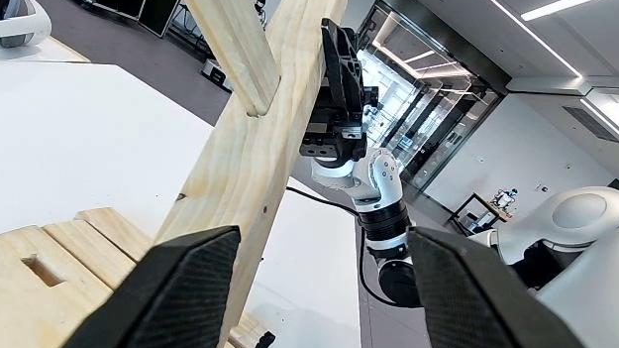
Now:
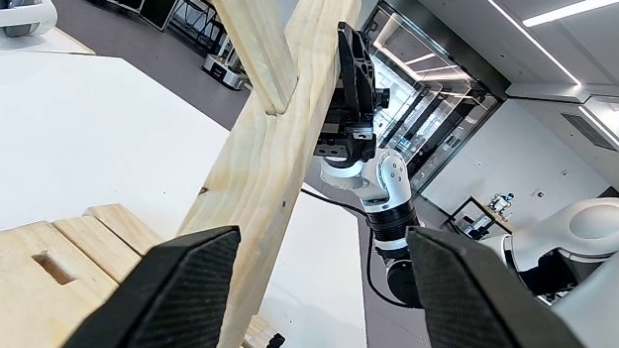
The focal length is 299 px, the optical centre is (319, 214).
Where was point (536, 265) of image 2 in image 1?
[522, 257]
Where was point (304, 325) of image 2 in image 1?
[296, 323]
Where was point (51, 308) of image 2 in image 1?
[38, 310]
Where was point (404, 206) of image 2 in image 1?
[395, 205]
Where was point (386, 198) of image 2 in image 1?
[378, 198]
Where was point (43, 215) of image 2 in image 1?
[33, 220]
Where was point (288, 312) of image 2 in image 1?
[280, 311]
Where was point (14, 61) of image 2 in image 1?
[8, 72]
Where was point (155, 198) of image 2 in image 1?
[148, 202]
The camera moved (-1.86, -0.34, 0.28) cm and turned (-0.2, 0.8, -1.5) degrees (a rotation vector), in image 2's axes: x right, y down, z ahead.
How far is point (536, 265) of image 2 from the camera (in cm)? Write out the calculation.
In image 1: (522, 257)
Lens distortion: small
Corrected for the turn = (522, 257) rotated by (0.2, -0.8, 1.5) degrees = (515, 261)
Parallax in x = 515 − 536 = -21 px
Pixels from centre = 515 − 319 = 196 px
Depth = (focal length × move right − pixels from centre × move ahead) ÷ parallax = (299 × (-1.86) − 196 × 0.28) ÷ (-21) = (-556.14 − 54.88) ÷ (-21) = -611.02 ÷ (-21) = 29.1 cm
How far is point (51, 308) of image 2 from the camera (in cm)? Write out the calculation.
In image 1: (38, 310)
Lens distortion: small
Corrected for the turn = (38, 310) rotated by (0.2, -0.8, 1.5) degrees = (28, 303)
Parallax in x = 28 − 51 = -23 px
Pixels from centre = 28 − 319 = -291 px
Depth = (focal length × move right − pixels from centre × move ahead) ÷ parallax = (299 × (-1.86) − (-291) × 0.28) ÷ (-23) = (-556.14 − (-81.48)) ÷ (-23) = -474.66 ÷ (-23) = 20.6 cm
